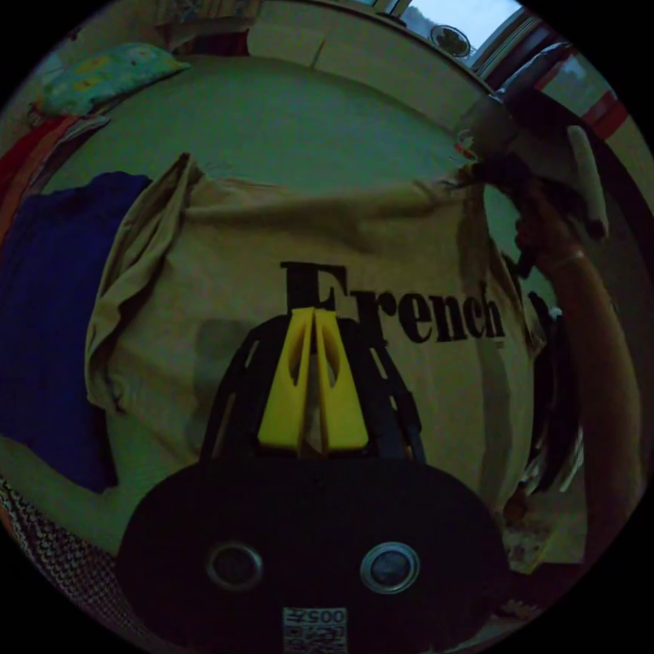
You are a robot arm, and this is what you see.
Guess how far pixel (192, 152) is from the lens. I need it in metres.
0.216 metres
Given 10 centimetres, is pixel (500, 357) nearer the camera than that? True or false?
false
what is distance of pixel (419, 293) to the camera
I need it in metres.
0.277 metres
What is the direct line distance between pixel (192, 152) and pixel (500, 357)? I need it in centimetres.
63.4 centimetres
